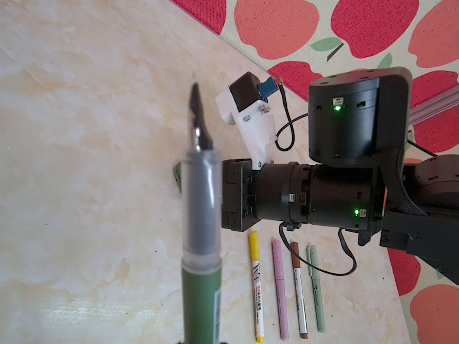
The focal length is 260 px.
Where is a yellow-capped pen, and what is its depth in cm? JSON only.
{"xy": [258, 323], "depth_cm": 35.0}
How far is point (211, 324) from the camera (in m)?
0.076
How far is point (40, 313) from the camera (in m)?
0.219
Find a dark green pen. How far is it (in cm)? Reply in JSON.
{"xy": [207, 257], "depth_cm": 7.0}
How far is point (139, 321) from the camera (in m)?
0.266
